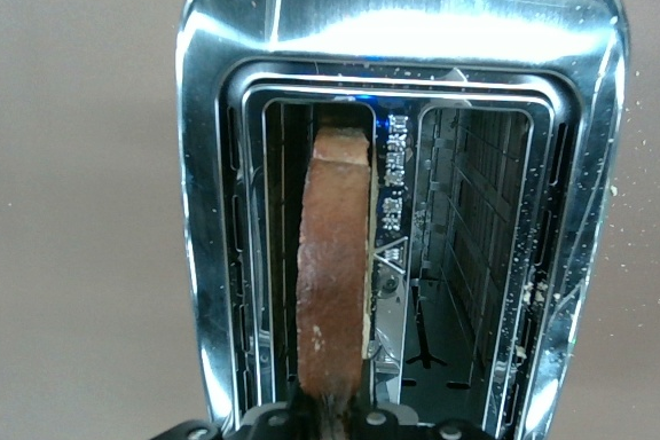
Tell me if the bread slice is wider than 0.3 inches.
yes
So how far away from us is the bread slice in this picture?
About 5 inches from the camera.
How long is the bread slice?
Estimated 3 inches.
